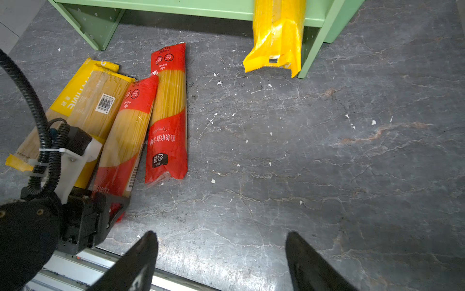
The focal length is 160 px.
Depth-wise, which is further back, the barcode spaghetti bag located at (167, 147) or the yellow-ended bag located at (278, 15)?
the barcode spaghetti bag
Jaw opening for the barcode spaghetti bag located at (167, 147)? No need to be exact. Don't use digits.
sixty-five millimetres
